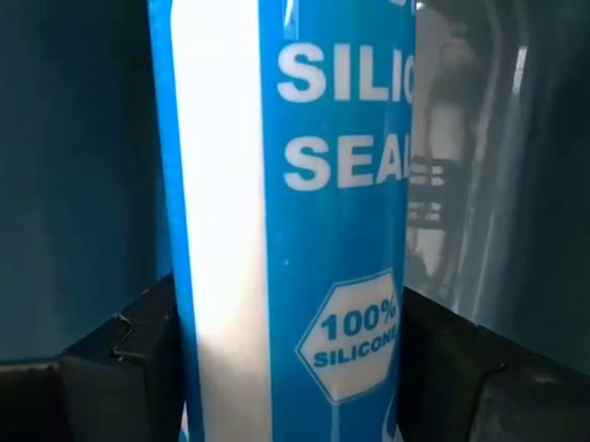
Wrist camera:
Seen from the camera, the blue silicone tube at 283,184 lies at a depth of 6.1 centimeters.
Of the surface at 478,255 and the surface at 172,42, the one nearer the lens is the surface at 172,42.
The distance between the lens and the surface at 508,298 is 18.6 centimeters.
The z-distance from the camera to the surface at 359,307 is 6.8 centimeters.
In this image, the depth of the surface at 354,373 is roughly 7.0 centimeters.
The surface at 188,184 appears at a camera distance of 6.5 centimeters.
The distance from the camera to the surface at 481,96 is 16.9 centimeters.
